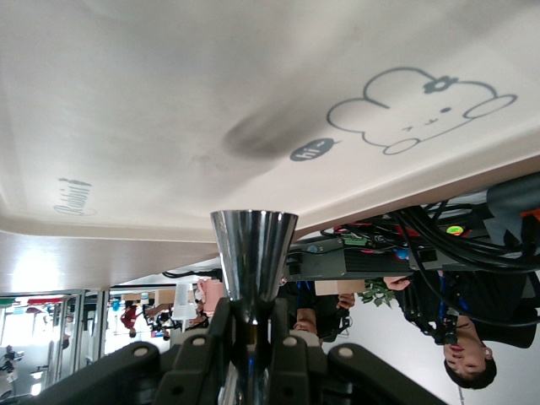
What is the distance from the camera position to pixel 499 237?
13.02 inches

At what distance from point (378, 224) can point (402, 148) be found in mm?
218

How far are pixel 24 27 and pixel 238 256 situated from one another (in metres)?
0.10

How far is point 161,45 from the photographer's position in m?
0.09

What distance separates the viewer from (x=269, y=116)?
12.9cm

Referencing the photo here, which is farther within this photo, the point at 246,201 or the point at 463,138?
the point at 246,201

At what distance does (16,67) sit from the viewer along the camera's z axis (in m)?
0.09

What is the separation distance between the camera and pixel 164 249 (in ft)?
1.48

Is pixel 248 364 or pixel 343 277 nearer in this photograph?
pixel 248 364

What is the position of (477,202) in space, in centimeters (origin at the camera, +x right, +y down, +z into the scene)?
(20.0, -0.4, 31.8)

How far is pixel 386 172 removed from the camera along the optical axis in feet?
0.66

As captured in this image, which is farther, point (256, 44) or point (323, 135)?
point (323, 135)

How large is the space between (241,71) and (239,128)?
3.7cm

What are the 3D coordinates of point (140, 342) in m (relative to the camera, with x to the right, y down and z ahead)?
(-0.046, 0.048, 0.113)

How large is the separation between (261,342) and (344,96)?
0.10m

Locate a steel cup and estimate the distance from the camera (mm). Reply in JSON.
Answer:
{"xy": [253, 253], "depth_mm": 138}

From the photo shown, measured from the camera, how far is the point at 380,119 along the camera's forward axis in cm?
13.7

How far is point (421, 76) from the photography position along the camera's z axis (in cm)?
11.0
